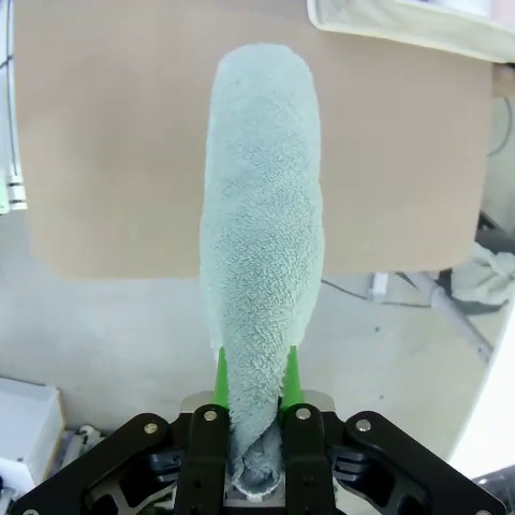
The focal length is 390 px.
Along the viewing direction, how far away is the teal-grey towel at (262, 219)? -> ~14.0 cm.
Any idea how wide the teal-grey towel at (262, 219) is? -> ~4.6 cm.
